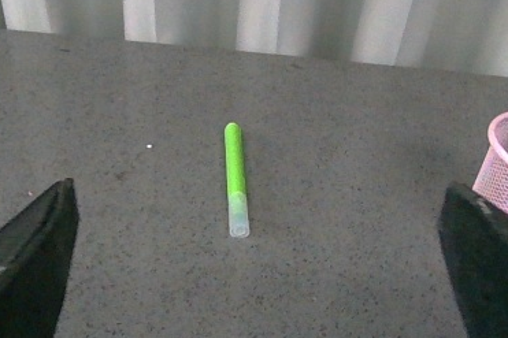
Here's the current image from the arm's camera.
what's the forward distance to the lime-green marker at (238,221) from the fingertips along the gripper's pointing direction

9.5 inches

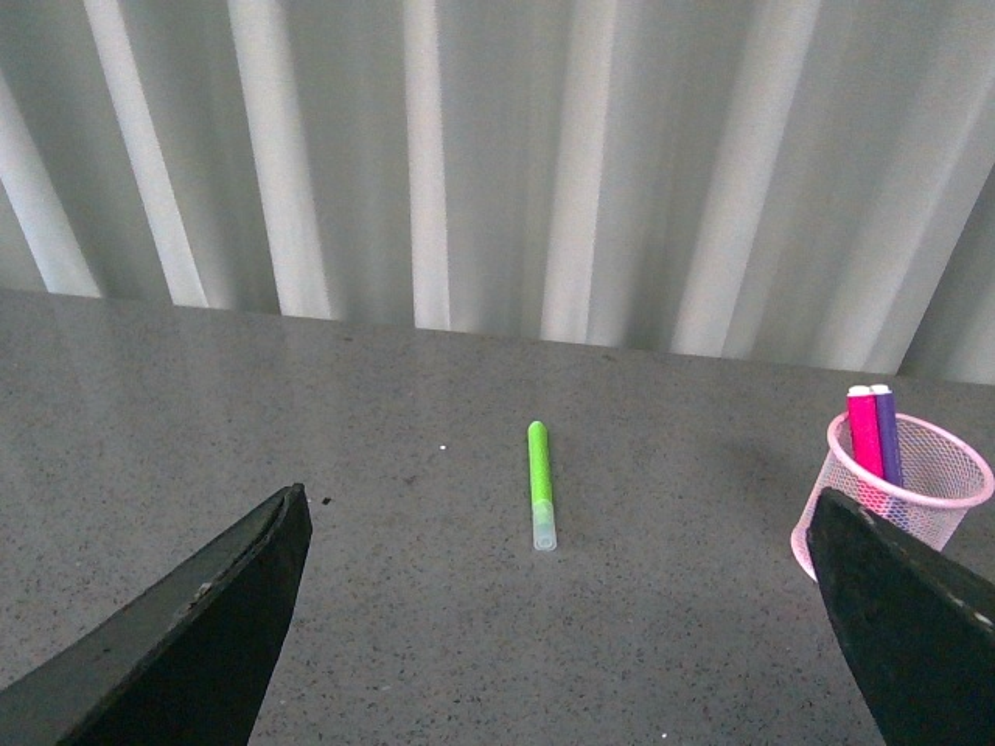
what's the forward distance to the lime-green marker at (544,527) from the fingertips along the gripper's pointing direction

9.8 inches

